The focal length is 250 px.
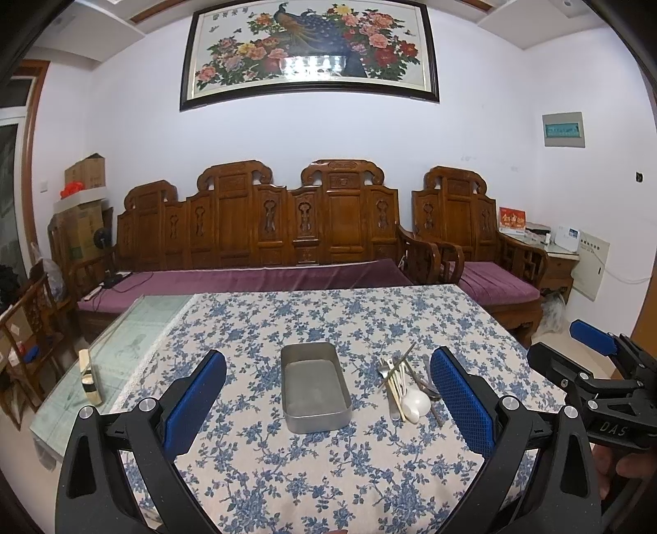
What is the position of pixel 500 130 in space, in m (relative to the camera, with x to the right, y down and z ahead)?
(1.347, -1.161, 1.369)

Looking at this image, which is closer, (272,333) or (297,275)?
(272,333)

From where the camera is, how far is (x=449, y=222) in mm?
1559

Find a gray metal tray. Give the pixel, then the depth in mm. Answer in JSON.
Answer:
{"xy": [314, 386], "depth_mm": 502}

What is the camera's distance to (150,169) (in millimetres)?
1396

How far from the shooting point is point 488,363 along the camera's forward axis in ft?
1.725

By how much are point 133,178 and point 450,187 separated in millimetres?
2346

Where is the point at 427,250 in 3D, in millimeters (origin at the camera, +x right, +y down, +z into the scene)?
(448, -130, 1073)

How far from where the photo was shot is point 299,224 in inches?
60.24

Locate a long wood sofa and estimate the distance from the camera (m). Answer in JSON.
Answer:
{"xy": [263, 230], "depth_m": 1.524}

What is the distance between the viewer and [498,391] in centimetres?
43.4

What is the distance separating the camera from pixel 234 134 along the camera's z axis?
1.374 metres

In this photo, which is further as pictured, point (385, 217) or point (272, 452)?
point (385, 217)

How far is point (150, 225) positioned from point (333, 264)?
53.52 inches

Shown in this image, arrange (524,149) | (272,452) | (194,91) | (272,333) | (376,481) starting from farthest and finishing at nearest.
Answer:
(524,149) > (194,91) > (272,333) > (272,452) > (376,481)

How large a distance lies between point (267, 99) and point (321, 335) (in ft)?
4.943

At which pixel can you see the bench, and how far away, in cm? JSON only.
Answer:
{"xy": [287, 277], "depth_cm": 136.4}

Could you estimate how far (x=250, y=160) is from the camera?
56.49 inches

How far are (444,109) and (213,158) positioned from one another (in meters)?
1.635

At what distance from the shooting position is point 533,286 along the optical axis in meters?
1.160

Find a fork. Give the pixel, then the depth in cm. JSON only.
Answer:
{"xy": [384, 370], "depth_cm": 53.4}
